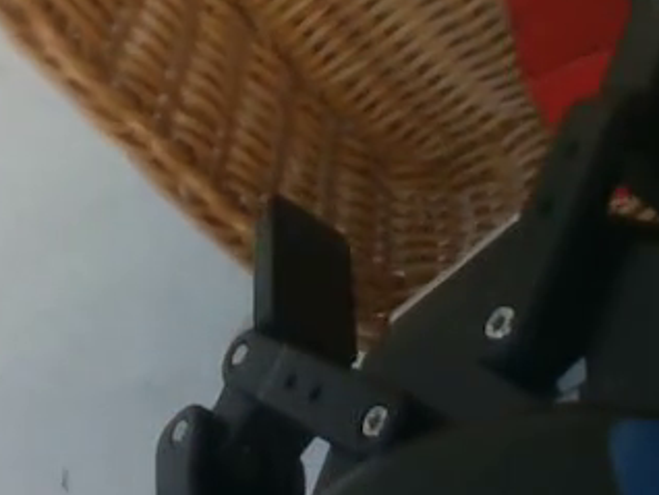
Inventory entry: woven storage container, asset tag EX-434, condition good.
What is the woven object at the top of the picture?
A wicker basket

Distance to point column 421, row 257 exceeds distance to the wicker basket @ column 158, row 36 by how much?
5.8cm.

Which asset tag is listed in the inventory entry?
EX-434

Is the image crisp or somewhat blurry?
Somewhat blurry

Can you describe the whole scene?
A close-up view shows black gripper parts with metal screws in front of a brown woven basket. The basket rests against a pale, plain surface, and something red is visible at the upper right.

